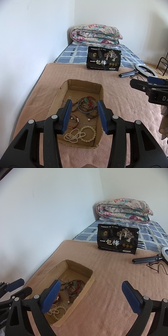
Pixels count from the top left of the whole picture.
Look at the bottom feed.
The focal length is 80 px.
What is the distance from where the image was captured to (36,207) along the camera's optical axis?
37.3 cm

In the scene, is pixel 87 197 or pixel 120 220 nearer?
pixel 87 197

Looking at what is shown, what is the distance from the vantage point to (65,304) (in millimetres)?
250

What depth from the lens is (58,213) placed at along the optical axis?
1.753 feet

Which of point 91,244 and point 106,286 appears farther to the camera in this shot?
point 91,244

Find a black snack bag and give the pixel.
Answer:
(117, 238)

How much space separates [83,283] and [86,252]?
0.726 feet

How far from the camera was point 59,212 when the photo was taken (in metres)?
0.538

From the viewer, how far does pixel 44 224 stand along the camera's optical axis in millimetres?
457

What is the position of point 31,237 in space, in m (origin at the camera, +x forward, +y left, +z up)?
(0.403, 0.316, 0.093)

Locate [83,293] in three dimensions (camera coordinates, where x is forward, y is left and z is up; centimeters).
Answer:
(25.0, 0.4, -14.3)

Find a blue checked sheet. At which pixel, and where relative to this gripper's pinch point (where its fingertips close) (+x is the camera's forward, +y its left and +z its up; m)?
(153, 234), offset (0.440, -0.684, 0.248)

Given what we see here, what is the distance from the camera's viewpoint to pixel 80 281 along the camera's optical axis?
1.048 ft

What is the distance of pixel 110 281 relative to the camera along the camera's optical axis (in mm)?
302

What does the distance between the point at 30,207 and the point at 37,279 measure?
1.408ft

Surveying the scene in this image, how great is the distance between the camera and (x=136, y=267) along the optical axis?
1.052 feet

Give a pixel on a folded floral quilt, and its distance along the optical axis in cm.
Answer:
[123, 211], 80.4 cm

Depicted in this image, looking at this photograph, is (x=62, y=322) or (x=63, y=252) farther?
(x=63, y=252)

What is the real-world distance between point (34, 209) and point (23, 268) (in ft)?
1.170

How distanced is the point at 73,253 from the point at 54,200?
1.376ft
